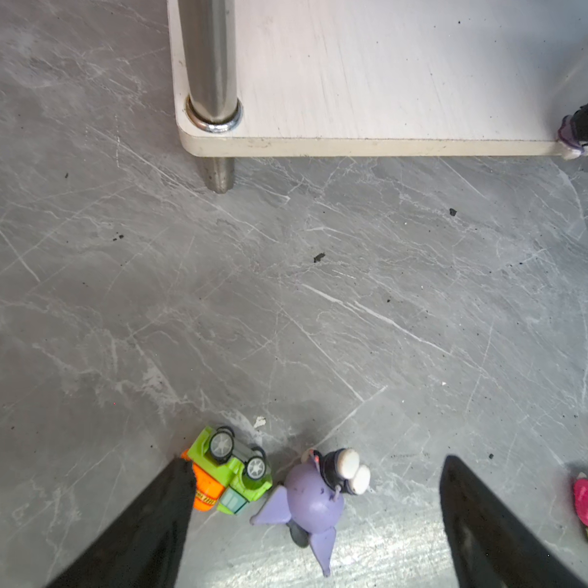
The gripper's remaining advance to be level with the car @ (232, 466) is six centimetres.
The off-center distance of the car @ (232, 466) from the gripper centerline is four centimetres left.
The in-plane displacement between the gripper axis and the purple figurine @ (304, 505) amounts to one centimetre left and nine centimetres down.
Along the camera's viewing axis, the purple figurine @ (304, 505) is eighteen centimetres out.
